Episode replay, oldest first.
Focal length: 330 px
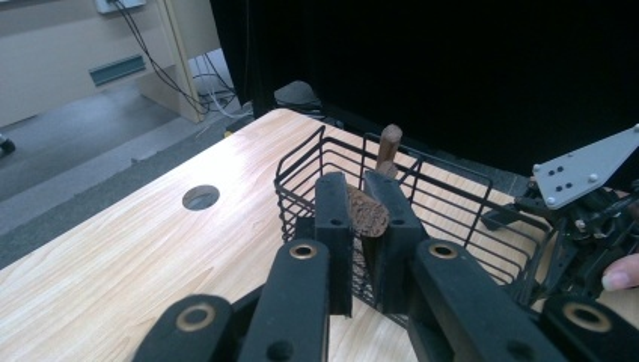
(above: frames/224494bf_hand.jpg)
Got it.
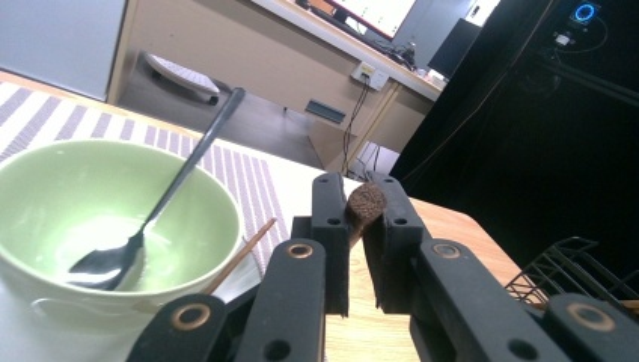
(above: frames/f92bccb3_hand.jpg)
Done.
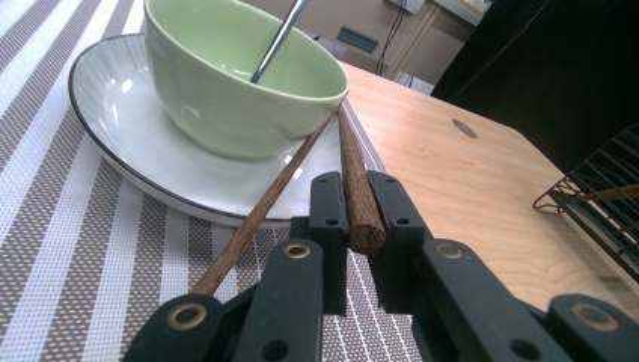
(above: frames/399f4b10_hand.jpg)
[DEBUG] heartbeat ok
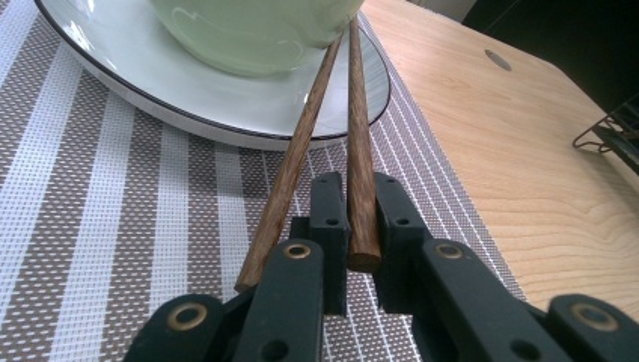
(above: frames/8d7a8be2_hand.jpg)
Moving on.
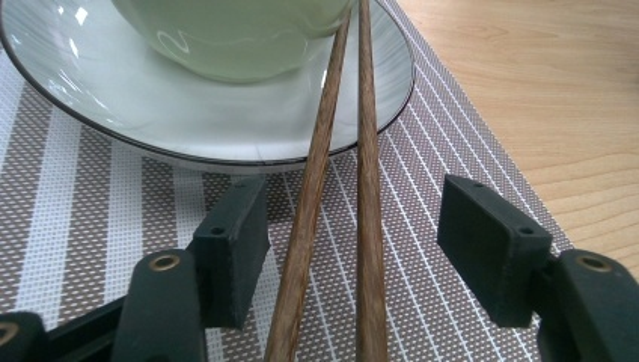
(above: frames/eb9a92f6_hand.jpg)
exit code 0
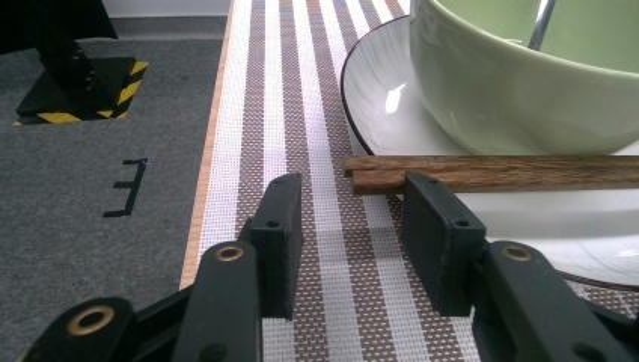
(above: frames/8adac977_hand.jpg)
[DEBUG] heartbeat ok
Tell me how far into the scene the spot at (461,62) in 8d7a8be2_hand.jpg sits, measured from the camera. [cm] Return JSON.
{"estimate_cm": 39.3}
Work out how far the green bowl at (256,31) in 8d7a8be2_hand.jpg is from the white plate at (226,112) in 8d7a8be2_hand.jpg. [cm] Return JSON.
{"estimate_cm": 4.1}
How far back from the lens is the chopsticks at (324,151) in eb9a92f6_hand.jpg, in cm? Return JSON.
{"estimate_cm": 9.2}
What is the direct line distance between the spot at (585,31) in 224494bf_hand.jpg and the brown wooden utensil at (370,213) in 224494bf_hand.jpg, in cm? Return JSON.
{"estimate_cm": 113.1}
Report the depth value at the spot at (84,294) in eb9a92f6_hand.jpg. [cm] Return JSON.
{"estimate_cm": 10.3}
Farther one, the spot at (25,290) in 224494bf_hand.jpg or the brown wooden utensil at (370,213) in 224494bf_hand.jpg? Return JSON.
{"estimate": "spot at (25,290) in 224494bf_hand.jpg"}
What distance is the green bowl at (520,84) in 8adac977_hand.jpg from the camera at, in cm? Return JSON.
{"estimate_cm": 10.0}
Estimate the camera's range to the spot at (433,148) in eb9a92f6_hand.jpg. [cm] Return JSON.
{"estimate_cm": 18.5}
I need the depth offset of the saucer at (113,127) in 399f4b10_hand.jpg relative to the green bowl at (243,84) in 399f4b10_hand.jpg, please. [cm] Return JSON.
{"estimate_cm": 3.2}
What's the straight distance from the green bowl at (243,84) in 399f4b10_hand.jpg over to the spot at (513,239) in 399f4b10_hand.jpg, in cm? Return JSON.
{"estimate_cm": 31.2}
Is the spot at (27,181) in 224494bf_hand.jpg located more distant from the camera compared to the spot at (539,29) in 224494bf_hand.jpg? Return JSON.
{"estimate": true}
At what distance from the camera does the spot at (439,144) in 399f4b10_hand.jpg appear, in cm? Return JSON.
{"estimate_cm": 42.6}
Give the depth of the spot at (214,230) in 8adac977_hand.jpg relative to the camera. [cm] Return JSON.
{"estimate_cm": 13.9}
